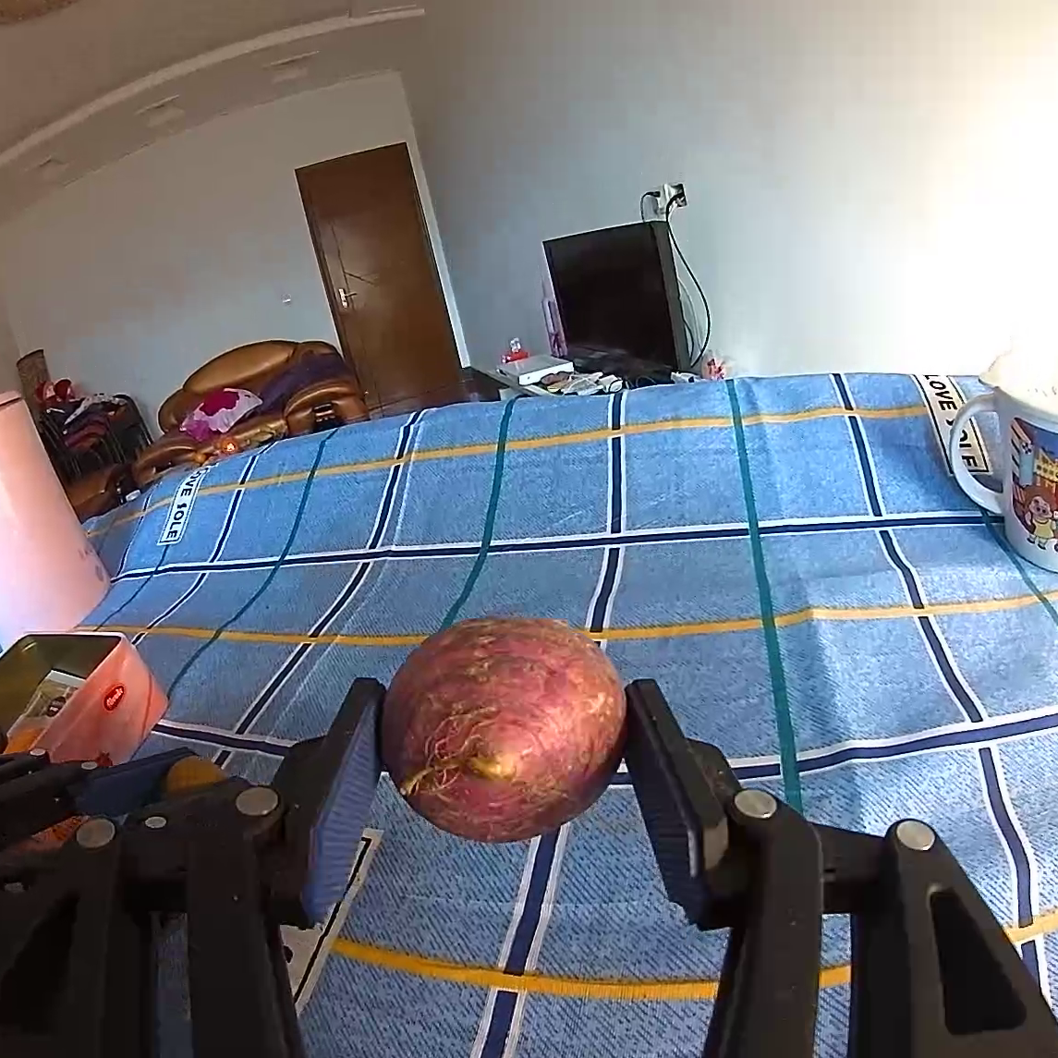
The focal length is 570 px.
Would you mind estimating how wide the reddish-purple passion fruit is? approximately 4.5 centimetres
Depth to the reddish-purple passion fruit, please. approximately 9.0 centimetres
